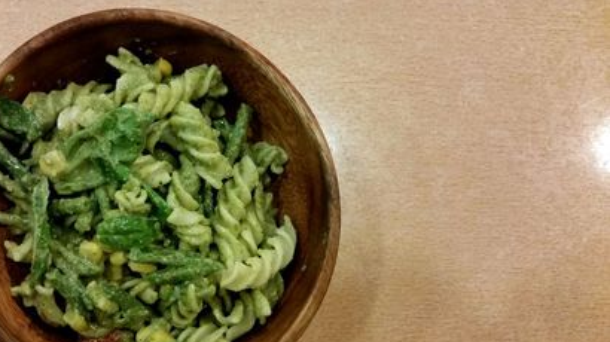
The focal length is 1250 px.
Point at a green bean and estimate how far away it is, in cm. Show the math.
Location: (40, 232)
Opposite edges: (37, 283), (42, 179)
Size in the image = sqrt((42 - 37)**2 + (283 - 179)**2) = 104 px
True size ~ 4.2 cm
Depth = focal length * true size / size in the image = 1250 * 4.2 / 104 = 50.5 cm
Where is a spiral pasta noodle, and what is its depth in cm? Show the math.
Location: (262, 260)
Opposite edges: (228, 289), (295, 234)
Size in the image = sqrt((295 - 228)**2 + (289 - 234)**2) = 87 px
True size ~ 3.5 cm
Depth = focal length * true size / size in the image = 1250 * 3.5 / 87 = 50.3 cm
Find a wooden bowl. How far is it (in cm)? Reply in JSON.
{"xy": [84, 66], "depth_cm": 52.7}
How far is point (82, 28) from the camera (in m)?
0.51
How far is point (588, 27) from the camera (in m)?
0.62
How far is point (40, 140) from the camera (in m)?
0.52
